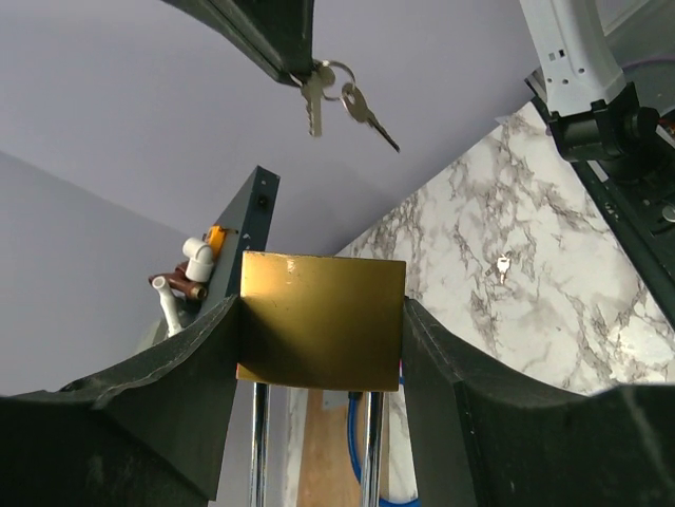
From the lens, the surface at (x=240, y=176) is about 88 cm away.
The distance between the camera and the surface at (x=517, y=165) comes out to 69 cm.
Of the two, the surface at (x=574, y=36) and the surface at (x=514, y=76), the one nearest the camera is the surface at (x=574, y=36).
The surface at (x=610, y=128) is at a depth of 43 cm.
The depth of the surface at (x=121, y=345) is 75 cm.
